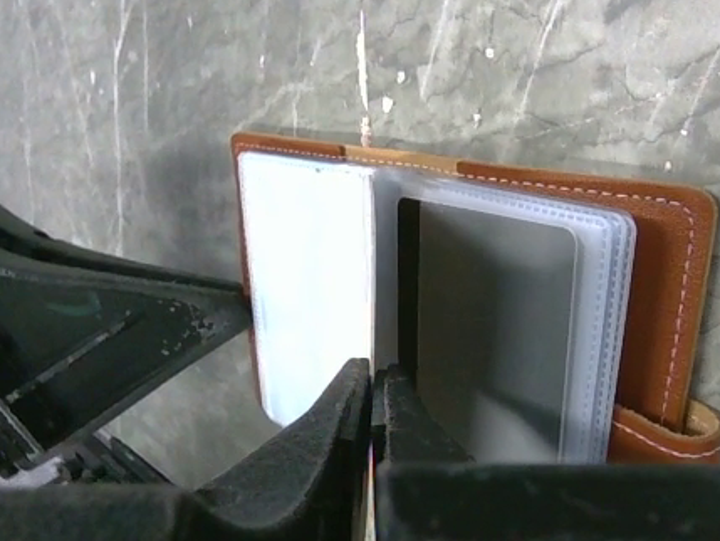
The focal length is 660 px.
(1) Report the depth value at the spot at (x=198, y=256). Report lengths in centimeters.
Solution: Roughly 27.7 centimeters from the viewpoint.
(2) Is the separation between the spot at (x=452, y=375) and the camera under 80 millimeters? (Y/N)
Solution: N
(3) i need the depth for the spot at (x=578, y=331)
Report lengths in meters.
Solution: Looks like 0.133 meters.
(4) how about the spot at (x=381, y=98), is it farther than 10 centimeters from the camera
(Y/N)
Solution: Y
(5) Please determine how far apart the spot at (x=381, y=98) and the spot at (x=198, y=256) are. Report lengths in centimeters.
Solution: Best guess: 12.9 centimeters.
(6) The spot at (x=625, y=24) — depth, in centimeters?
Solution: It's 12.3 centimeters away.
